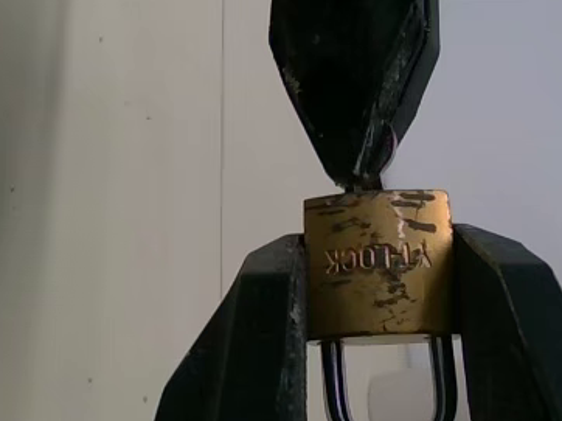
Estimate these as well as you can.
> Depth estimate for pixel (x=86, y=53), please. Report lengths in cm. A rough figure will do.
about 27 cm
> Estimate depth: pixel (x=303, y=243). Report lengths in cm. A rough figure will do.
about 10 cm
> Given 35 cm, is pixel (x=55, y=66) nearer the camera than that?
yes
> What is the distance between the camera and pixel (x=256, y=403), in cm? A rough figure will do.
about 6 cm
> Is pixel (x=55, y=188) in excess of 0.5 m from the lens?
no
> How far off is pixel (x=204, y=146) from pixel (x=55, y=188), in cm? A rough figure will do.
about 13 cm
